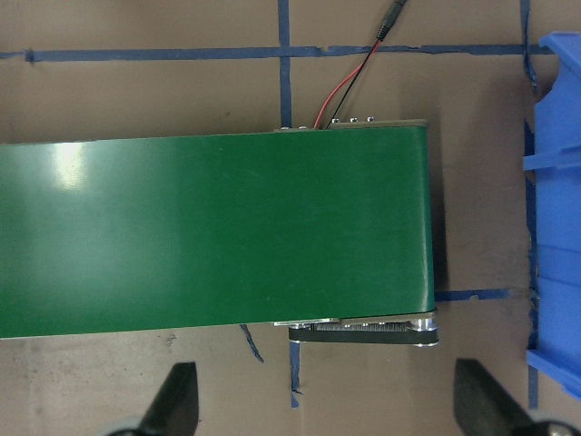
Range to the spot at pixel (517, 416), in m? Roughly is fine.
0.11 m
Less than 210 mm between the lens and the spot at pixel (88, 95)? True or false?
False
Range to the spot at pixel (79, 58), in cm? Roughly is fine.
39 cm
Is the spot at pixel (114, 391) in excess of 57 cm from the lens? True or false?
False
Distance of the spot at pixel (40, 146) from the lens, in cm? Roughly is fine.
32 cm
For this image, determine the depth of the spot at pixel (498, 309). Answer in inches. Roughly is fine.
16 in
